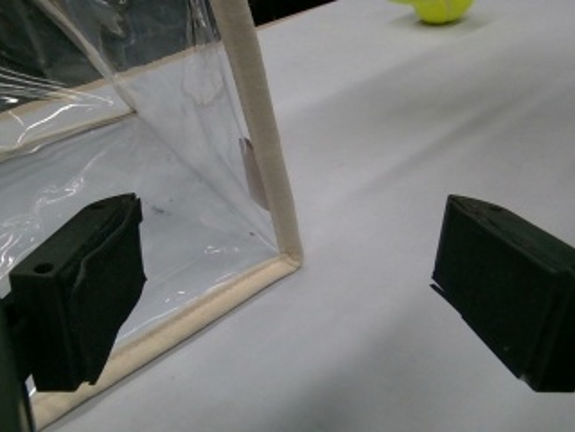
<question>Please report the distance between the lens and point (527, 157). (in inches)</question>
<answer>Around 9.4in</answer>
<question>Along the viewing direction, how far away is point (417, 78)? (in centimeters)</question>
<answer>Around 34.4cm</answer>
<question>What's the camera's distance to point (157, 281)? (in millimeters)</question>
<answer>Around 186mm</answer>
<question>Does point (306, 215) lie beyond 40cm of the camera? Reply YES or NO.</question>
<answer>NO</answer>
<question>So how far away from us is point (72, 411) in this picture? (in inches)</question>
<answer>Around 5.4in</answer>
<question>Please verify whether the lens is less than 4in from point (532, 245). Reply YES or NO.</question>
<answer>YES</answer>
